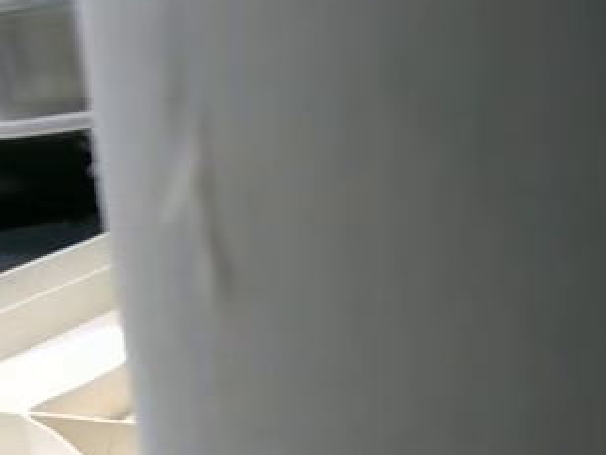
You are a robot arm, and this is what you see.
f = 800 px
Please tell me the depth of pixel column 140, row 259 as seen from the camera.
Answer: 1.9 inches
I want to know how far pixel column 416, row 351 is from the camera.
Answer: 1.7 inches
camera to pixel column 237, row 253 distance pls
Answer: 1.7 inches
Can you tell if pixel column 536, row 406 is more than 0.9 inches away from the camera?
Answer: yes
